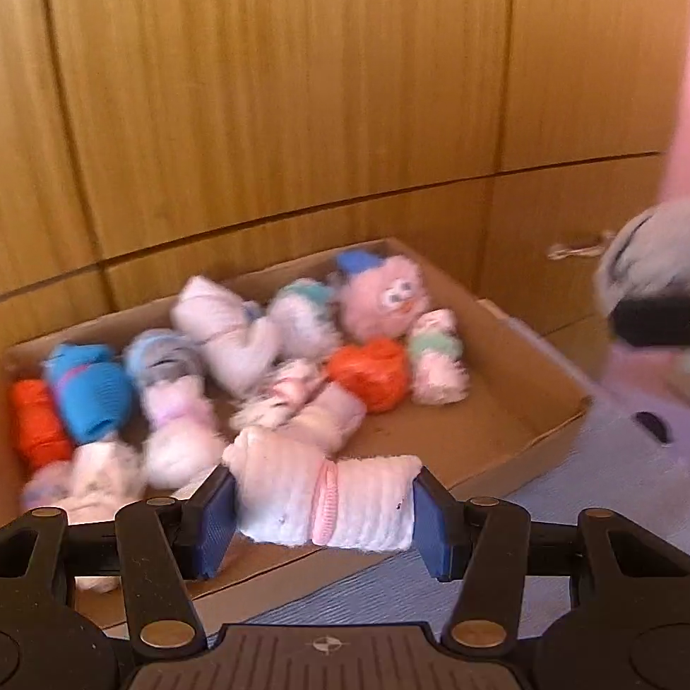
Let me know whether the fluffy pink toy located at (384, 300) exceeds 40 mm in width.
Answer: Yes
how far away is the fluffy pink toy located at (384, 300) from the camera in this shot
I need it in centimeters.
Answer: 38.2 cm
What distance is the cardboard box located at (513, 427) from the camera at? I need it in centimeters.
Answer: 32.9 cm
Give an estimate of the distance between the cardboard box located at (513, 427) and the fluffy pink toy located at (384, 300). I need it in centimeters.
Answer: 12.9 cm
